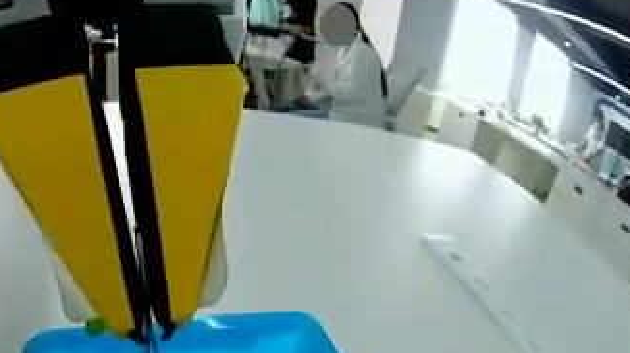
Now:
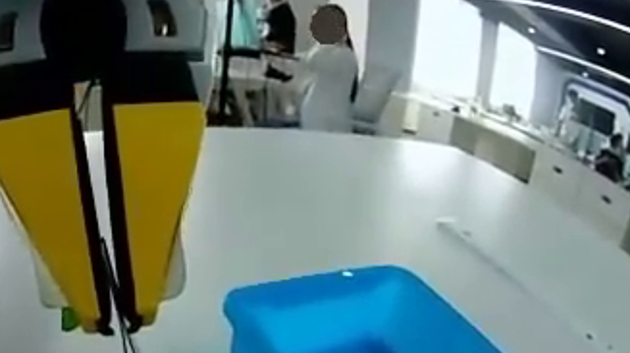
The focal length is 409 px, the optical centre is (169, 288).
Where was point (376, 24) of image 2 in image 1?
[409, 16]
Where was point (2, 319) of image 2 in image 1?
out of view
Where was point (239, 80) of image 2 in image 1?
[257, 57]
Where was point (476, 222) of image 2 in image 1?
[480, 244]
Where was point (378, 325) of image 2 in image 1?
out of view
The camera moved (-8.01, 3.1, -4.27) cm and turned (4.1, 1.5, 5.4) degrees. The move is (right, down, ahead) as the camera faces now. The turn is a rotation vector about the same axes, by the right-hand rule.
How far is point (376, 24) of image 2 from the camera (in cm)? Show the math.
Match in image 1: (409, 16)
Lens distortion: too large to triangulate
Depth ~ 293.8 cm
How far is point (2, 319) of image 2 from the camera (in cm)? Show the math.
Match in image 1: out of view, so can't triangulate
Depth ~ 25.1 cm
